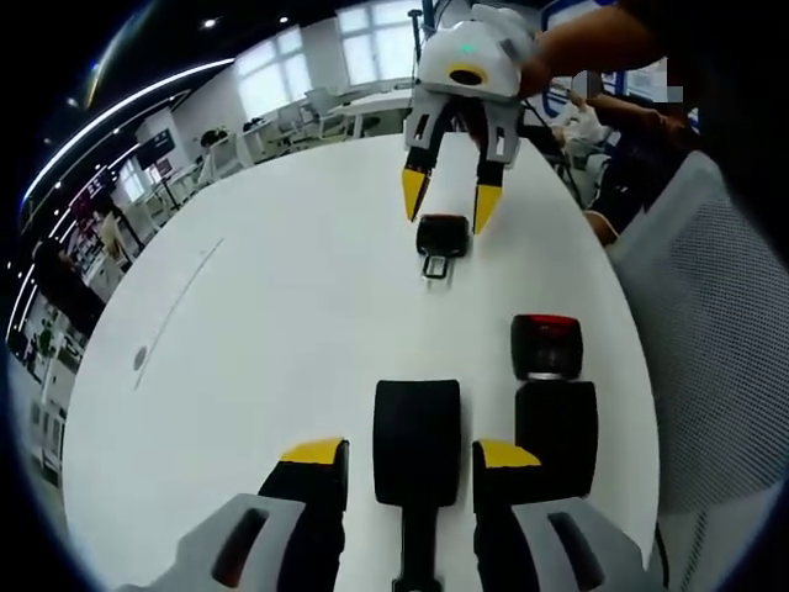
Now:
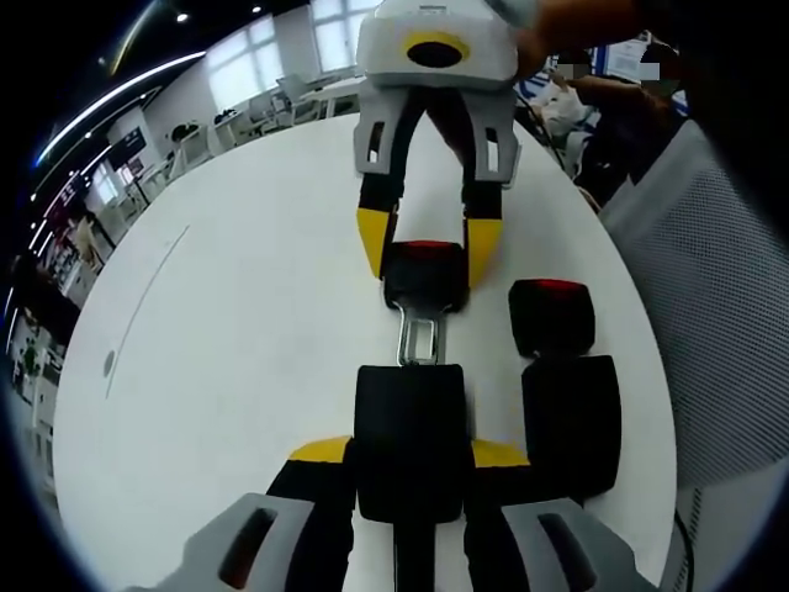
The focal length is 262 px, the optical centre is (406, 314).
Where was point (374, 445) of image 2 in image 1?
[390, 443]
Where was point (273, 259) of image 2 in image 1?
[307, 279]
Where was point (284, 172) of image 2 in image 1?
[316, 193]
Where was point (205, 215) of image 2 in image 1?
[239, 228]
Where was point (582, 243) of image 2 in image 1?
[587, 277]
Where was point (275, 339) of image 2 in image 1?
[309, 352]
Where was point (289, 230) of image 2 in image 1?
[322, 252]
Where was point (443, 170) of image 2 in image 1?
[464, 202]
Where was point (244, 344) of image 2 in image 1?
[280, 354]
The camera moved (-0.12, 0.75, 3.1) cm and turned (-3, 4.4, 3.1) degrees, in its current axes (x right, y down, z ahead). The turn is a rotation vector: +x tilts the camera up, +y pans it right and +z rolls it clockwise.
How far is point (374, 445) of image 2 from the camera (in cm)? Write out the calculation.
Same point in image 1: (390, 443)
Lens distortion: too large to triangulate
Estimated depth ≈ 10.2 cm
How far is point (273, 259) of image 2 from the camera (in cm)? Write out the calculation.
Same point in image 1: (307, 279)
Lens distortion: too large to triangulate
Estimated depth ≈ 21.7 cm
